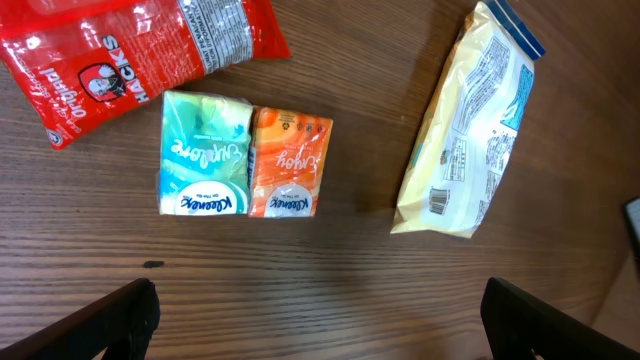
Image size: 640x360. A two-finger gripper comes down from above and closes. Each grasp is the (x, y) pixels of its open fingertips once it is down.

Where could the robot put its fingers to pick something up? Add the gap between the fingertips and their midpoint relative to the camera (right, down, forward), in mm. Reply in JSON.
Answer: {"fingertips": [[233, 216], [254, 89]], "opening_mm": 90, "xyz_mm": [-53, -18, 223]}

